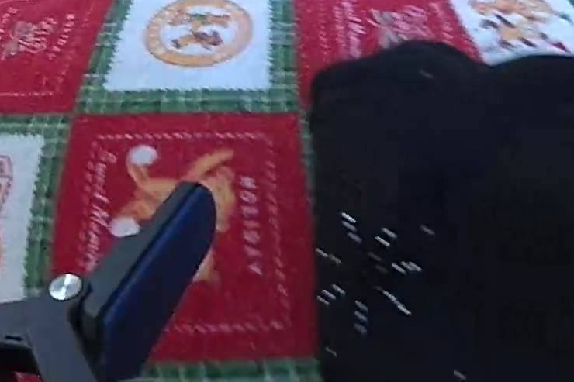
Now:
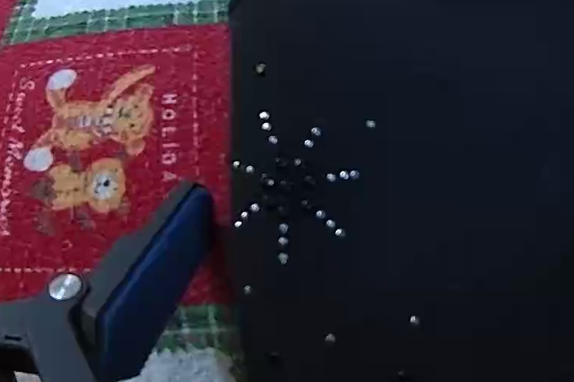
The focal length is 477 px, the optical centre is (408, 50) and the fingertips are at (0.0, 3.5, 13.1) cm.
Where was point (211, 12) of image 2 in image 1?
[279, 101]
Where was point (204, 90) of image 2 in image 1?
[281, 178]
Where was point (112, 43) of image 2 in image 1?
[189, 125]
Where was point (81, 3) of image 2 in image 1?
[153, 80]
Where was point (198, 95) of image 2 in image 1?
[276, 183]
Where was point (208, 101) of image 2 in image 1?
[285, 188]
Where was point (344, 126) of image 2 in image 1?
[415, 226]
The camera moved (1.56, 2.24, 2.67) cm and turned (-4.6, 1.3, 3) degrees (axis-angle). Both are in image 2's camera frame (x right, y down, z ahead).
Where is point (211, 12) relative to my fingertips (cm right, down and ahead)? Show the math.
Match in image 1: (279, 101)
Lens distortion: too large to triangulate
Depth ≈ 16.2 cm
Right of the camera ≈ -7.1 cm
Down from the camera ≈ -1.4 cm
From the fingertips = (right, down, depth) - fingertips = (-7.1, -1.4, 16.2) - (0.0, 3.5, 13.1) = (-7.1, -4.9, 3.1) cm
Between the fingers? no
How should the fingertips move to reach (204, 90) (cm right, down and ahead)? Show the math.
Match in image 1: (281, 178)
Lens distortion: too large to triangulate
Depth ≈ 13.8 cm
Right of the camera ≈ -6.3 cm
Down from the camera ≈ 1.2 cm
From the fingertips = (right, down, depth) - fingertips = (-6.3, 1.2, 13.8) - (0.0, 3.5, 13.1) = (-6.3, -2.3, 0.7) cm
Between the fingers? no
